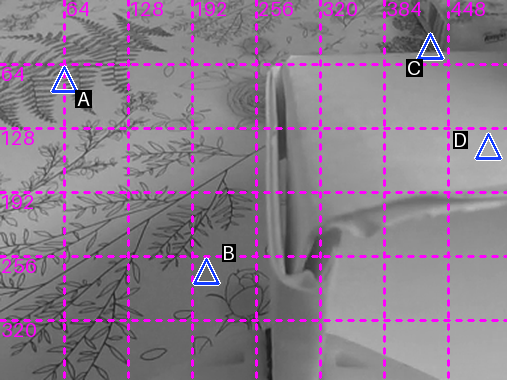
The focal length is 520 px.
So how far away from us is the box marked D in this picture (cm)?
6.1
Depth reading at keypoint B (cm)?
17.9
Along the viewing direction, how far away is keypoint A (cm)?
26.7
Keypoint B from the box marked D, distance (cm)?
13.0
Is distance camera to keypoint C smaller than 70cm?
Yes.
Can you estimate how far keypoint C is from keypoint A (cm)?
21.0
